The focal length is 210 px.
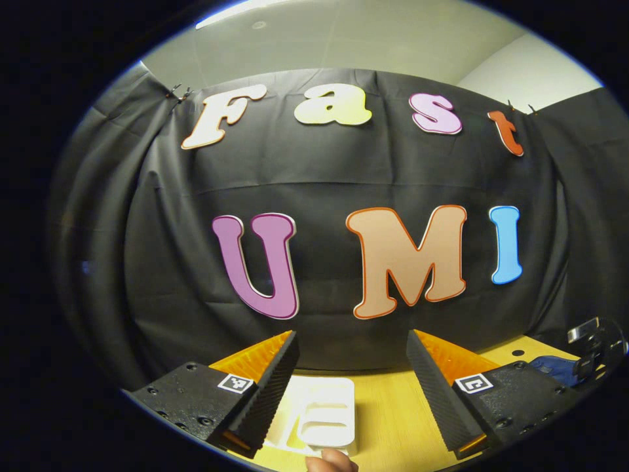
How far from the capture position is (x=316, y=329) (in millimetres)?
532

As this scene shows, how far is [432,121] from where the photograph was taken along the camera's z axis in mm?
563

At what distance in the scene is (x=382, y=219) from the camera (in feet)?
1.68

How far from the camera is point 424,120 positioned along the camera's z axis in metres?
0.56

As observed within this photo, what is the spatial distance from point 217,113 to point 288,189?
53.5 centimetres

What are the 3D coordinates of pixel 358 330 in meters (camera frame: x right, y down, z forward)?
(0.113, 0.302, 0.522)

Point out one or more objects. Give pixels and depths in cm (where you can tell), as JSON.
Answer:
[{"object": "black cloth wall", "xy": [343, 177], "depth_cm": 54.3}, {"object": "blue schoolbag", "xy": [555, 369]}, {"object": "wooden table", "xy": [394, 406]}, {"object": "white bookshelf", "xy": [322, 416]}]

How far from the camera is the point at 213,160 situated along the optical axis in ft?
1.92

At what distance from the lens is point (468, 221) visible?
1.703ft

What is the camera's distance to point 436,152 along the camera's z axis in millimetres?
537

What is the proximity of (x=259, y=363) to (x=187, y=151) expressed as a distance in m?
0.78

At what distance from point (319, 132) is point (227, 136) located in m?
0.32

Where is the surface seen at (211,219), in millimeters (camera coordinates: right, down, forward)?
(-303, -54, 556)

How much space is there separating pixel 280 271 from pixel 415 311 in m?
0.40

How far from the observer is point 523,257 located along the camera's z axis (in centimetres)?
49.5
